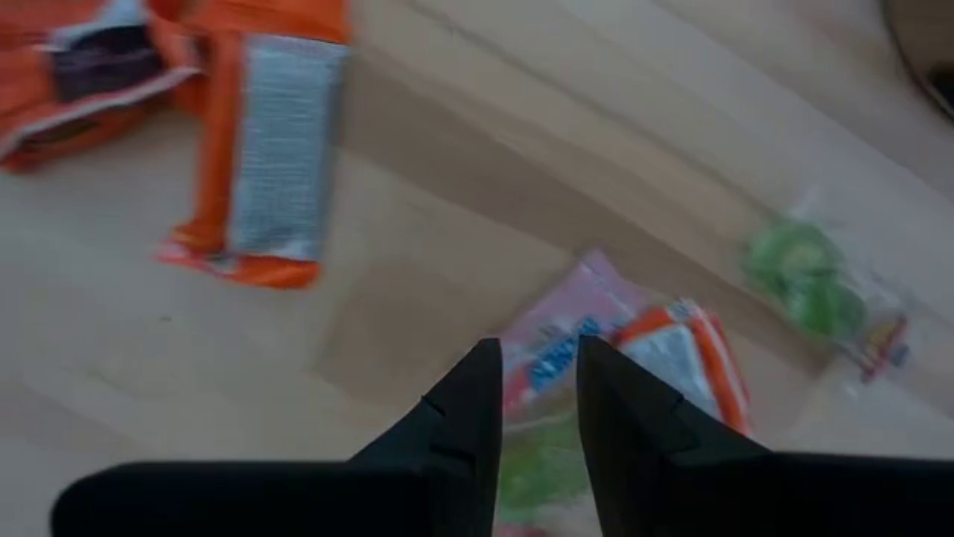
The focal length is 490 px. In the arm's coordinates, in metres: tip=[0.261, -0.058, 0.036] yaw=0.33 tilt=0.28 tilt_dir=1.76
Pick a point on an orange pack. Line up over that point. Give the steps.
Orange pack: at (97, 54)
Going straight down, the gripper lands at: (507, 316)
Gap right in the image ≈ -0.108 m
Gap up in the image ≈ 0.073 m
Image right, in the arm's axes = (cos(yaw), sin(yaw)) = (cos(0.33), sin(0.33)) = (0.946, 0.324)
Image up, in the arm's axes = (-sin(yaw), cos(yaw)) = (-0.324, 0.946)
Move = gap right × image right + gap up × image up = -0.108 × (0.946, 0.324) + 0.073 × (-0.324, 0.946) = (-0.126, 0.034) m
New position = tip + move = (0.261, -0.058) + (-0.126, 0.034) = (0.135, -0.024) m
Distance to move = √((-0.126)² + 0.034²) = 0.131 m
Lined up to begin with (within 0.02 m)? 0.131 ≥ 0.02, so no
